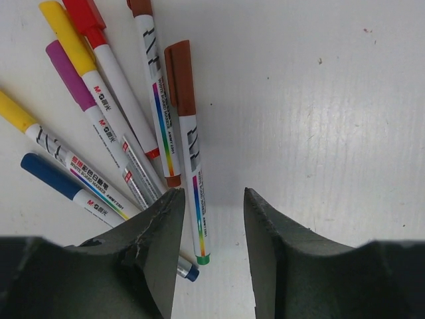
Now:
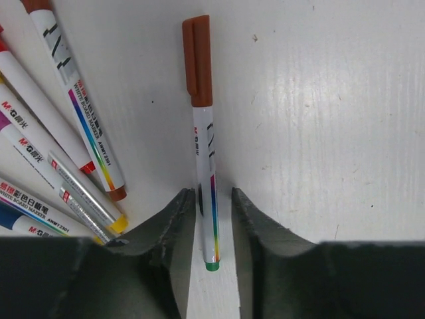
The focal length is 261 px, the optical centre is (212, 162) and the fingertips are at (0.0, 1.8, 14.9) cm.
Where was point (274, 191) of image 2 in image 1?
[315, 199]
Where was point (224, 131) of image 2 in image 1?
[278, 138]
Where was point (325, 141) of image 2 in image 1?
[368, 159]
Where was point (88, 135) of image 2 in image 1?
[161, 125]
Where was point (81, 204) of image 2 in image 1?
[139, 185]
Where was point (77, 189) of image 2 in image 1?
[140, 171]
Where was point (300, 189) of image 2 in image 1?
[339, 200]
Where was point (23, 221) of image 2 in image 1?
[83, 194]
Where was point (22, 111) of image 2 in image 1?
[108, 97]
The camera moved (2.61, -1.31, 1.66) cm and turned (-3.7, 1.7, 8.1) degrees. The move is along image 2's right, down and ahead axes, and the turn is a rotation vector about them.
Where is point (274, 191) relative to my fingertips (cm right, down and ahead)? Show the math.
Match in image 1: (315, 199)
Lens distortion: small
Without the rotation = (315, 199) rotated by (3.7, -1.7, -8.1) degrees = (309, 168)
Parallax in x = 309 - 274 = 35 px
Pixels from centre = 309 - 212 = 97 px
Depth = (focal length * move right - pixels from centre * move ahead) / parallax = (261 * 2.61 - 97 * 1.66) / 35 = (681.21 - 161.02) / 35 = 520.19 / 35 = 14.9 cm
Right of the camera = (x - centre x) * depth / focal length = (274 - 212) * 14.9 / 261 = 3.5 cm
Down from the camera = (y - centre y) * depth / focal length = (191 - 162) * 14.9 / 261 = 1.7 cm
Offset = (right, down, depth) - fingertips = (3.5, 1.7, 14.9) - (0.0, 1.8, 14.9) = (3.5, -0.1, 0.0) cm
Would closing now pinch that exact spot? maybe
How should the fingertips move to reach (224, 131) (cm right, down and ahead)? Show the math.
Match in image 1: (278, 138)
Lens distortion: small
Without the rotation = (278, 138) rotated by (3.7, -1.7, -8.1) degrees = (265, 113)
Parallax in x = 265 - 224 = 41 px
Pixels from centre = 265 - 212 = 53 px
Depth = (focal length * move right - pixels from centre * move ahead) / parallax = (261 * 2.61 - 53 * 1.66) / 41 = (681.21 - 87.98) / 41 = 593.23 / 41 = 14.5 cm
Right of the camera = (x - centre x) * depth / focal length = (224 - 212) * 14.5 / 261 = 0.7 cm
Down from the camera = (y - centre y) * depth / focal length = (131 - 162) * 14.5 / 261 = -1.7 cm
Offset = (right, down, depth) - fingertips = (0.7, -1.7, 14.5) - (0.0, 1.8, 14.9) = (0.7, -3.5, -0.4) cm
Would closing now pinch that exact spot? no
